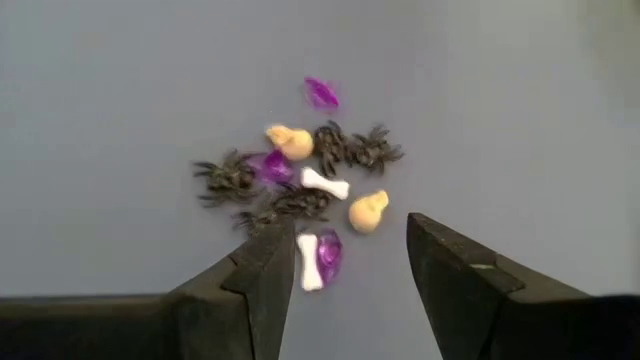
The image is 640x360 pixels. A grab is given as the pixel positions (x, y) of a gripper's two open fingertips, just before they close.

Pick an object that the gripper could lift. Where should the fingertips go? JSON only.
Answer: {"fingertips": [[342, 183], [392, 238]]}

